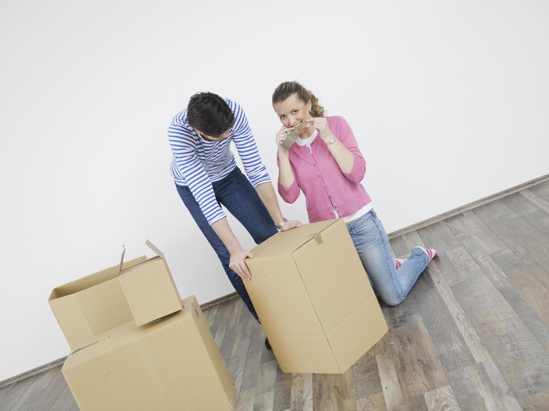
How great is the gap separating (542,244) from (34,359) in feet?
9.71

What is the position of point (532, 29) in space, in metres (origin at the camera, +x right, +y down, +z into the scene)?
(1.46, -1.00, 2.77)

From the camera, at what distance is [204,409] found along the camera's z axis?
1.70m

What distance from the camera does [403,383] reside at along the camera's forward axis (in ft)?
5.04

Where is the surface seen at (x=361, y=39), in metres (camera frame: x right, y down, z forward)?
(0.50, -0.94, 2.75)

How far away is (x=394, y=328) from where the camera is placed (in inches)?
75.2

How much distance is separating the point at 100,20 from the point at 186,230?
1310 mm

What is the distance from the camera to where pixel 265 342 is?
7.15 feet

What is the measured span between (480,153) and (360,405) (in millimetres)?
1945

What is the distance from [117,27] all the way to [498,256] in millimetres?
2337

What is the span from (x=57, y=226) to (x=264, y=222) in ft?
4.90

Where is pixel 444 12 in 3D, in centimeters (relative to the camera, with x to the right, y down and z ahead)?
(96, -109, 274)

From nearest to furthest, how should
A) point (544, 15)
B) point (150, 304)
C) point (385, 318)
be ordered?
point (150, 304), point (385, 318), point (544, 15)

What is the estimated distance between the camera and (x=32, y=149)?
283 centimetres

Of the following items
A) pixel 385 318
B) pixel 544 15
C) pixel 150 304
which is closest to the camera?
pixel 150 304

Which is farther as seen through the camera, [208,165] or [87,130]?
[87,130]

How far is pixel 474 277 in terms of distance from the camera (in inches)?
81.4

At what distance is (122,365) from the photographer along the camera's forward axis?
5.25 ft

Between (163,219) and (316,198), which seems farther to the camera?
(163,219)

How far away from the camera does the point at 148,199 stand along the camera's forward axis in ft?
9.49

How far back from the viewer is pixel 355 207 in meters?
2.01

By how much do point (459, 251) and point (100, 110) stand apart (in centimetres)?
212

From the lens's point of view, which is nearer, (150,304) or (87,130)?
(150,304)
